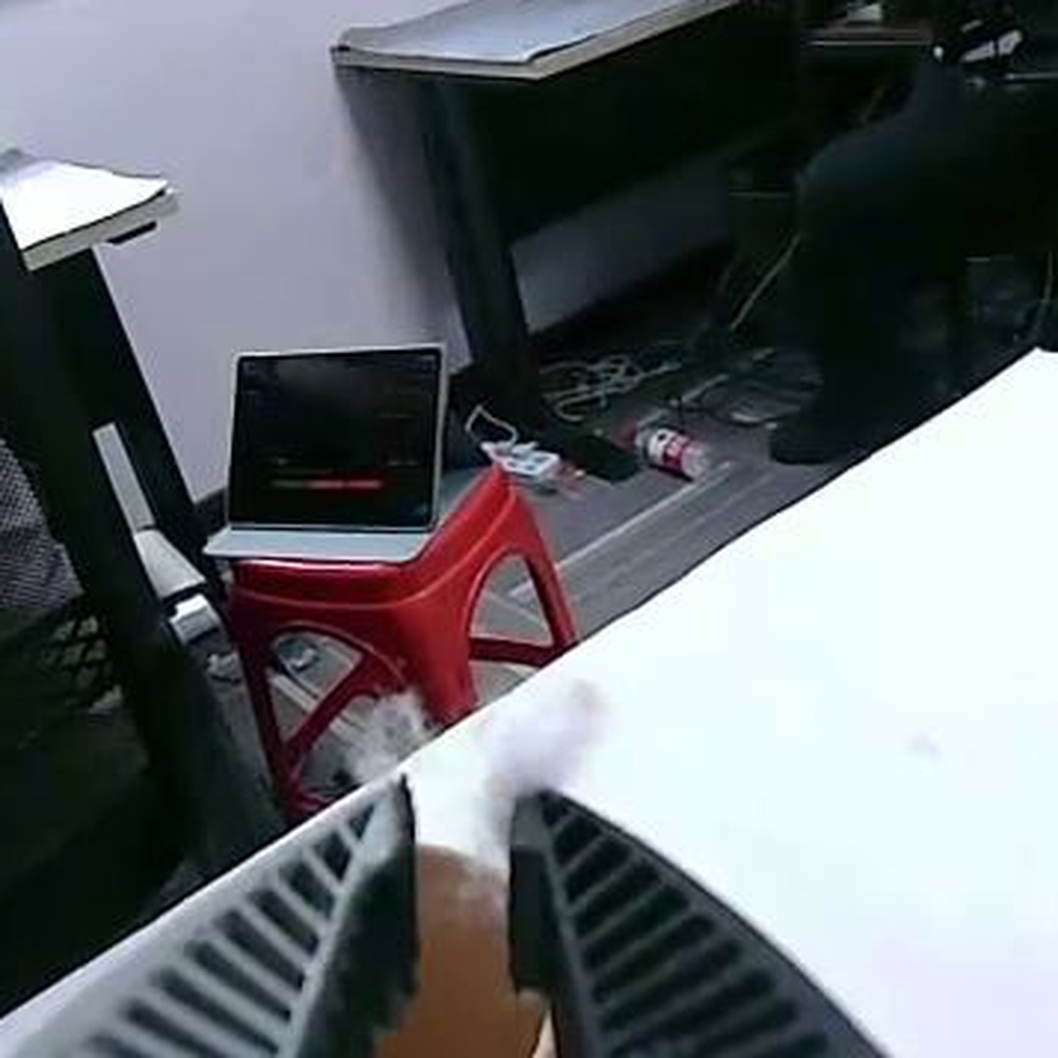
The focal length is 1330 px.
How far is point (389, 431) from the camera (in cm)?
135.0
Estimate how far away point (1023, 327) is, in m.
2.148
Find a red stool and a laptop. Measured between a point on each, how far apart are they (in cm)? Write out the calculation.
Red stool: at (404, 617), depth: about 131.3 cm
Laptop: at (336, 434), depth: about 136.9 cm
Difference in the image plane: about 20.0 cm
Depth difference = 136.9 - 131.3 = 5.6 cm
Distance = sqrt(difference in the image plane^2 + depth difference^2) = sqrt(20.0^2 + 5.6^2) = 20.8 cm
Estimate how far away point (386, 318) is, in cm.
234.5
